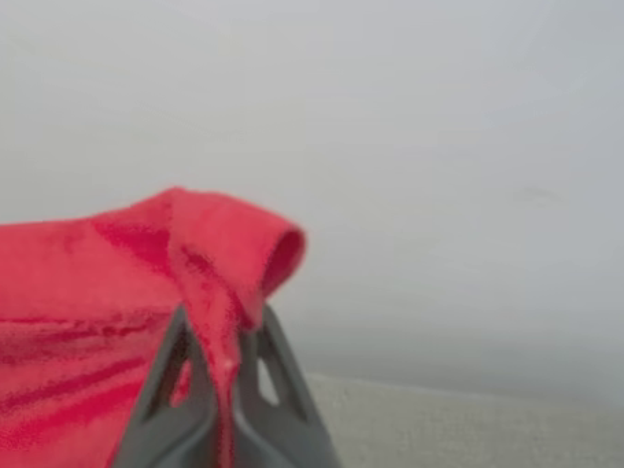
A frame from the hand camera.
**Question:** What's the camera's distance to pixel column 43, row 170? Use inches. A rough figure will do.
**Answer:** 21

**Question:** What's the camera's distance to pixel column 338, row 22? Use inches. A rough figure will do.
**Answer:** 18

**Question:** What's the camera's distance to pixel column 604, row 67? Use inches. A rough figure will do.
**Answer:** 18

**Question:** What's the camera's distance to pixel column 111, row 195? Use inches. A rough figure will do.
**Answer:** 21

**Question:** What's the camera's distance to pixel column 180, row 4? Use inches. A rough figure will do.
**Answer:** 18

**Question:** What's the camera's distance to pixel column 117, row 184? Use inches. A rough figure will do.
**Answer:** 21

